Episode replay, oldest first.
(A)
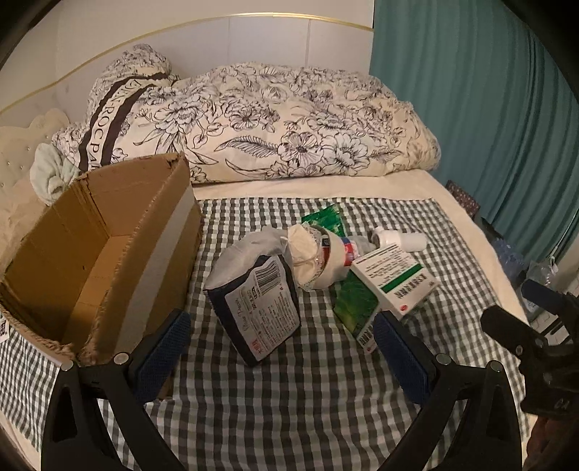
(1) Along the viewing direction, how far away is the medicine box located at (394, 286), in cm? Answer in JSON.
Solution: {"estimate_cm": 19}
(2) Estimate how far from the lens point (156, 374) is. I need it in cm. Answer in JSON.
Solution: {"estimate_cm": 7}
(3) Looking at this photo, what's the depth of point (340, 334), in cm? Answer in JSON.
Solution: {"estimate_cm": 25}
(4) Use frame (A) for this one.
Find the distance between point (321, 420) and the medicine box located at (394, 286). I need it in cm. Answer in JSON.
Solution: {"estimate_cm": 16}
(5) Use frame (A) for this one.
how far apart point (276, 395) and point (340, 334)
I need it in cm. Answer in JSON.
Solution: {"estimate_cm": 10}
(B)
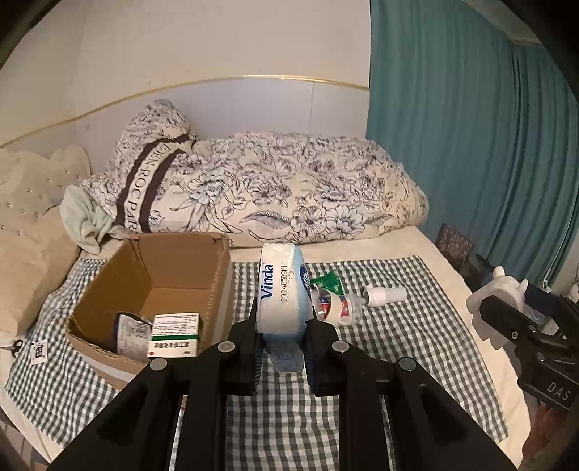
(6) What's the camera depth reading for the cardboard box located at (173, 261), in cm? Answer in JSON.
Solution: {"estimate_cm": 43}
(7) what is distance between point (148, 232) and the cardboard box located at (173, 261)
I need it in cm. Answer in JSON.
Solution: {"estimate_cm": 21}
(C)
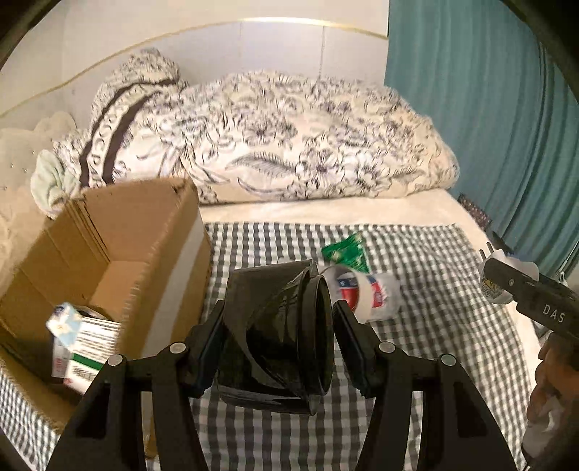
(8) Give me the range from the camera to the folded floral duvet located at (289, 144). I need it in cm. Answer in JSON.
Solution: {"estimate_cm": 42}
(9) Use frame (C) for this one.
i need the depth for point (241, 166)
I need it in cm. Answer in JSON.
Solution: {"estimate_cm": 40}
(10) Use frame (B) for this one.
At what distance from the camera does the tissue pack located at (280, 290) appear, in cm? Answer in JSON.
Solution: {"estimate_cm": 9}
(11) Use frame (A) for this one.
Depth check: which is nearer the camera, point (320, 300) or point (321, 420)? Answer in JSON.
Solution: {"estimate": "point (321, 420)"}
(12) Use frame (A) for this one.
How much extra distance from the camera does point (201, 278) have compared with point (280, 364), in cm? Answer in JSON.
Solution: {"estimate_cm": 8}
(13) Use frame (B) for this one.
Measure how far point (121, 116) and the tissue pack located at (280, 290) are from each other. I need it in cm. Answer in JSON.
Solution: {"estimate_cm": 165}
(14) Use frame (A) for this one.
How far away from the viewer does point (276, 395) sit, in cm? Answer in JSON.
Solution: {"estimate_cm": 20}
